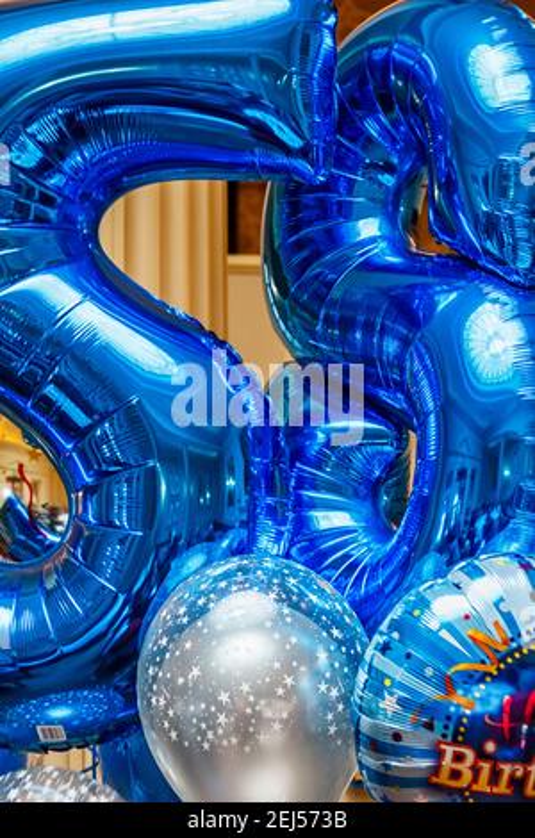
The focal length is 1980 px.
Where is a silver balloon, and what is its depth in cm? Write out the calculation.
Pixel: (252, 685)
Endpoints: (250, 557), (252, 799)
Span in pixels = √((252 − 250)² + (799 − 557)²) = 242 px
True span ≈ 26.8 cm
Depth = focal length × true span ÷ span in pixels = 1980 × 26.8 ÷ 242 = 219.3 cm
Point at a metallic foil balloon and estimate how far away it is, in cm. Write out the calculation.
Pixel: (334, 491)
Endpoints: (309, 366), (362, 621)
Span in pixels = √((362 − 309)² + (621 − 366)²) = 260 px
True span ≈ 34.6 cm
Depth = focal length × true span ÷ span in pixels = 1980 × 34.6 ÷ 260 = 263.5 cm
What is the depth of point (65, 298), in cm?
242.3
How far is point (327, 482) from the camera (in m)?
2.627
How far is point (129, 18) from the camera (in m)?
2.426
